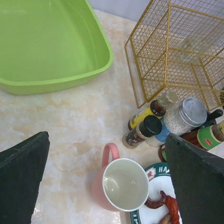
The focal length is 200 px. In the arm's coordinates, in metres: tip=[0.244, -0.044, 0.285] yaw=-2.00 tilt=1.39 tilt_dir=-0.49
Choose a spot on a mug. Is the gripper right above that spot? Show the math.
Mug: pixel (123, 184)
Going straight down, the gripper lands at: (56, 190)
Error right in the image ≈ 0.119 m
Error up in the image ≈ 0.012 m
Image right, in the arm's axes = (cos(yaw), sin(yaw)) = (cos(-2.00), sin(-2.00)) = (-0.416, -0.909)
Image up, in the arm's axes = (-sin(yaw), cos(yaw)) = (0.909, -0.416)
Move = error right × image right + error up × image up = 0.119 × (-0.416, -0.909) + 0.012 × (0.909, -0.416) = (-0.039, -0.113) m
Goal = tip + move = (0.244, -0.044) + (-0.039, -0.113) = (0.205, -0.157) m
Length of the move = √((-0.039)² + (-0.113)²) = 0.120 m
Lined up (within 0.02 m)? 0.120 ≥ 0.02, so no
